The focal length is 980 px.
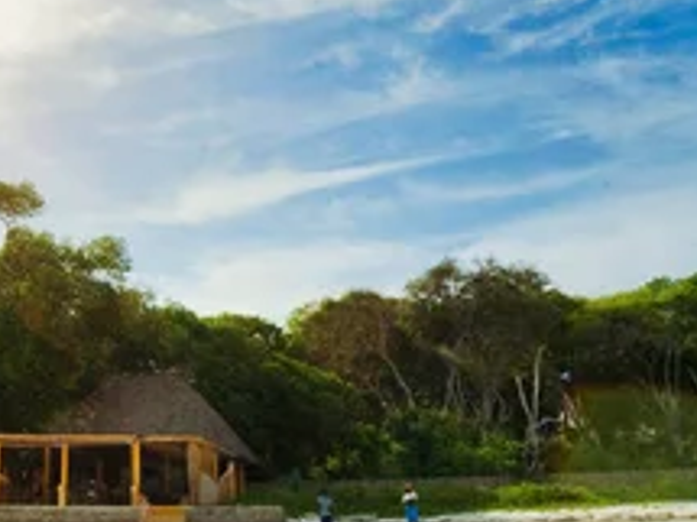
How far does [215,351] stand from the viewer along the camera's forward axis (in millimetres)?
34383

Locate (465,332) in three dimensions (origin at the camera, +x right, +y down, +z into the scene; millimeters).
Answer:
(4164, 2698, 40987)

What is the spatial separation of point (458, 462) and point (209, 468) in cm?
863

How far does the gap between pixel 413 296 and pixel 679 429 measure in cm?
1068

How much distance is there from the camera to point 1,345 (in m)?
27.7

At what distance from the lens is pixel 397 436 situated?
110ft

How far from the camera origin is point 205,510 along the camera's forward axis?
24144 mm

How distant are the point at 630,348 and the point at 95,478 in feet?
84.7

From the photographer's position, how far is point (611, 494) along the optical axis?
32536 mm

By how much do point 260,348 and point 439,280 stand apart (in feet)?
26.2

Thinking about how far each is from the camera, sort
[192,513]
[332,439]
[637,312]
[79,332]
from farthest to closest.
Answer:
[637,312], [332,439], [79,332], [192,513]

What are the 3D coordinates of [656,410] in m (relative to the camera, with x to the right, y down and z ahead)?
(11.75, 5.81, 44.54)

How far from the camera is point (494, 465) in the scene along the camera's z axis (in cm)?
3403

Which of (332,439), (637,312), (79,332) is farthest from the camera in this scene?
(637,312)

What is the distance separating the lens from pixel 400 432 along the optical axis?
110 ft

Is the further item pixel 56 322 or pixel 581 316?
pixel 581 316

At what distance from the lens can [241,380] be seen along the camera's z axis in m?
34.7

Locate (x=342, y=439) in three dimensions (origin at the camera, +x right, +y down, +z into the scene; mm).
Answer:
(-491, 6055, 35213)

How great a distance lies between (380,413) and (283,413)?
25.7 ft

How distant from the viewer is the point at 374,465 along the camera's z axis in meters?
32.8

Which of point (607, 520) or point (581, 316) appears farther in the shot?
point (581, 316)

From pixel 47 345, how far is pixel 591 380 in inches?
1082
